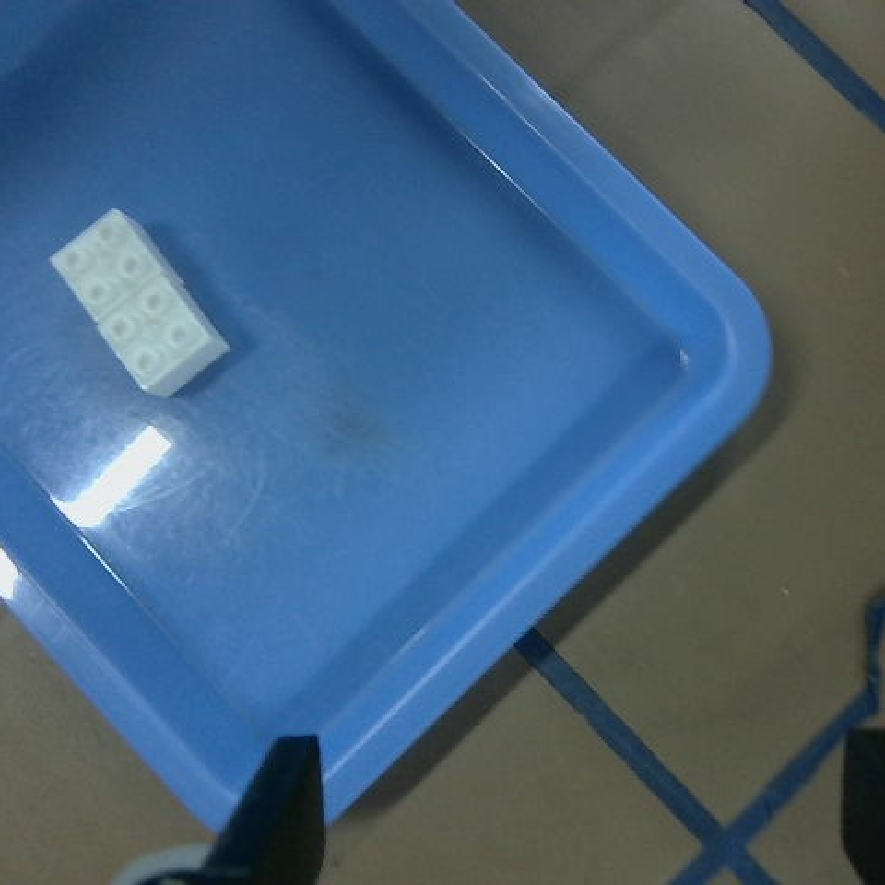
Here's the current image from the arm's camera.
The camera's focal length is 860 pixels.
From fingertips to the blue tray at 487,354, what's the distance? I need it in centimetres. 19.6
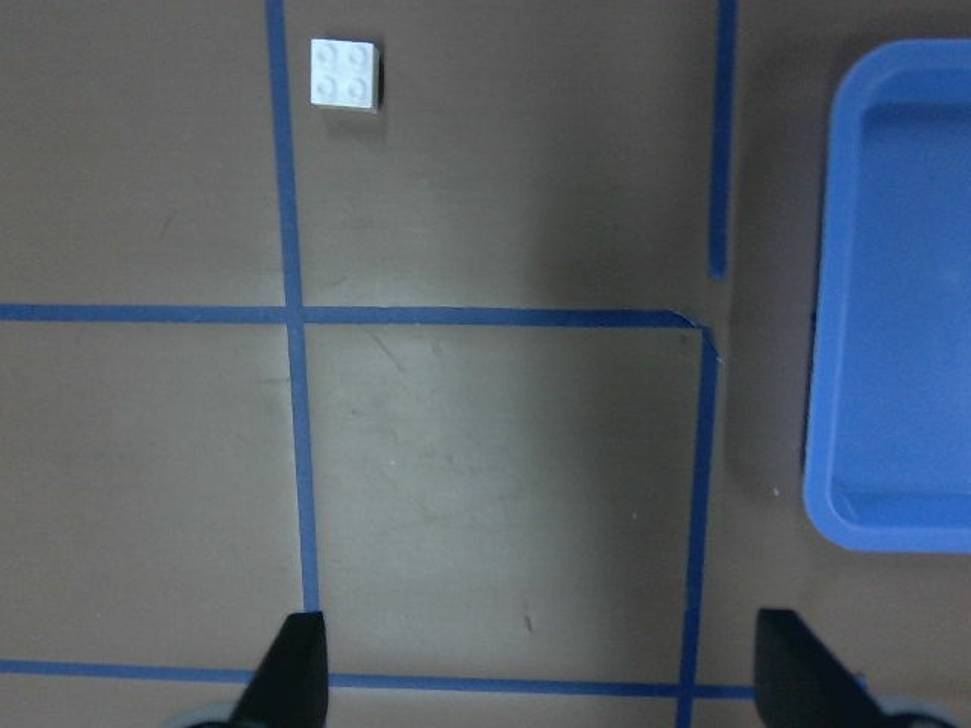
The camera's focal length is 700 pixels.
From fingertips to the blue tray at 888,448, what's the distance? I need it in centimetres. 34.0
